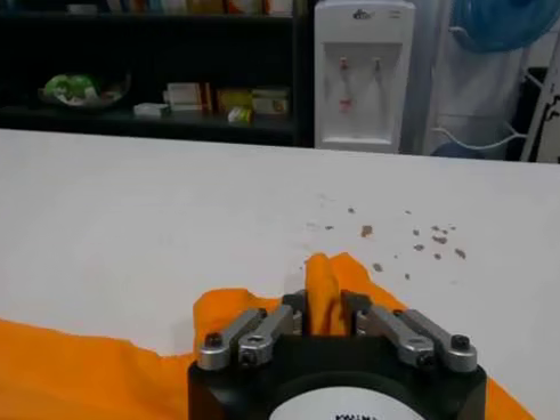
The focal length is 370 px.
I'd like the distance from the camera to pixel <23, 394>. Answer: about 22.1 centimetres
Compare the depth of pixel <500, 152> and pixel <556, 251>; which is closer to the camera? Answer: pixel <556, 251>
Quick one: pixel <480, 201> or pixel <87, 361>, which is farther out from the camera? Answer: pixel <480, 201>
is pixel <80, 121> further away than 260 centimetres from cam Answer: nope
